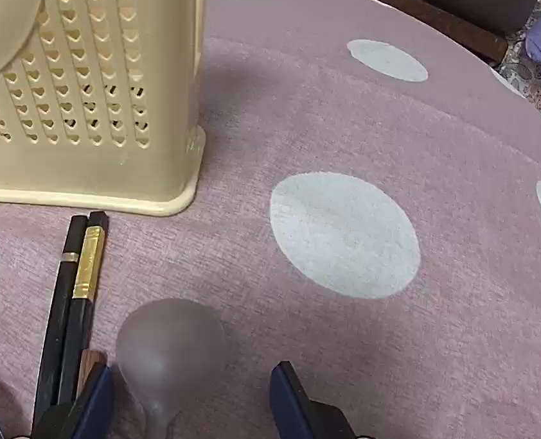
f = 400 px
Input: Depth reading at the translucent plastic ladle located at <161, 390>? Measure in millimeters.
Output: 112
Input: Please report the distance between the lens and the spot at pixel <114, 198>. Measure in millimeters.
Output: 156
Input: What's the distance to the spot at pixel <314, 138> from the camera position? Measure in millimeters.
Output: 210
